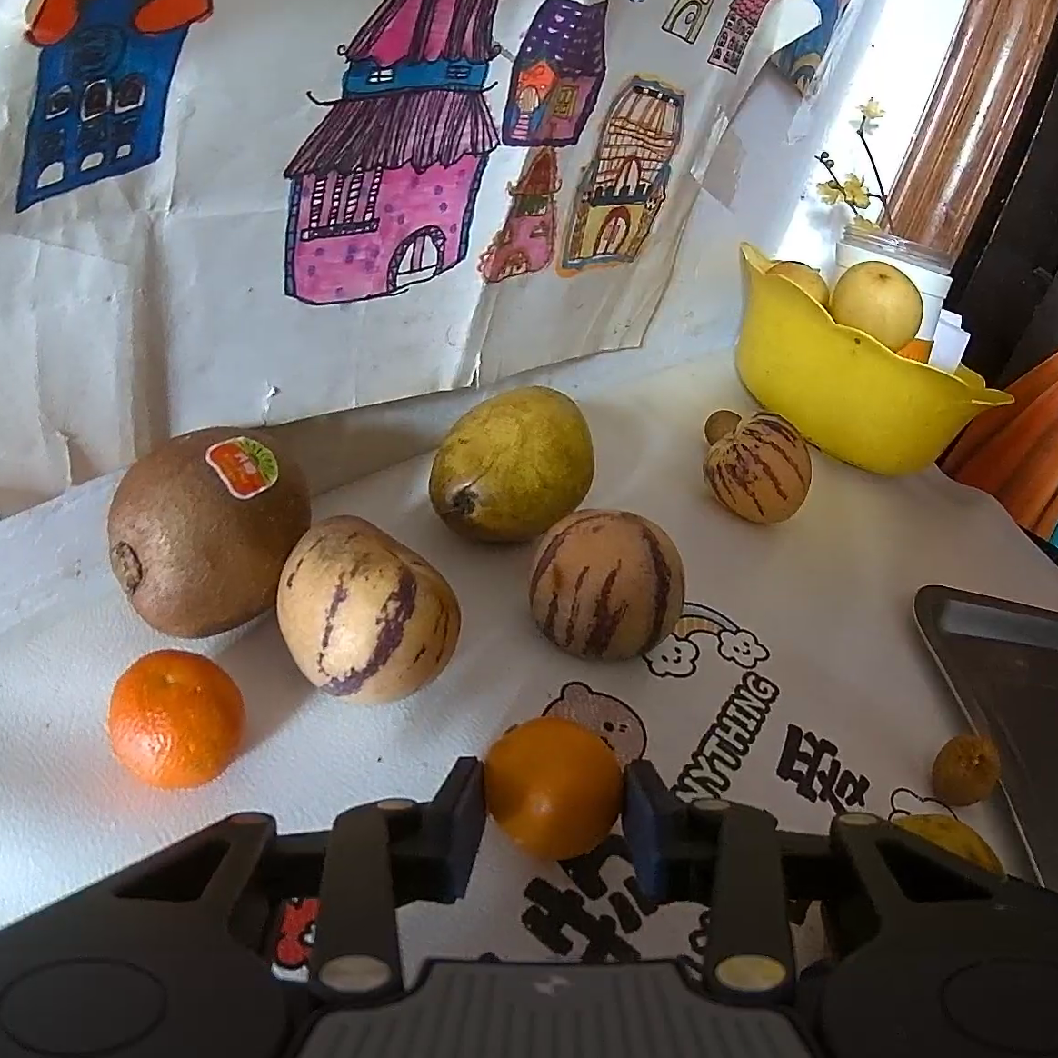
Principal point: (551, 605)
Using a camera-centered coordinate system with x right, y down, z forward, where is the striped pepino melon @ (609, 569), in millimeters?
17, -14, 198
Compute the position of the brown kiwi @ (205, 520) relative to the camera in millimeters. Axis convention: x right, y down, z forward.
-86, -24, 150
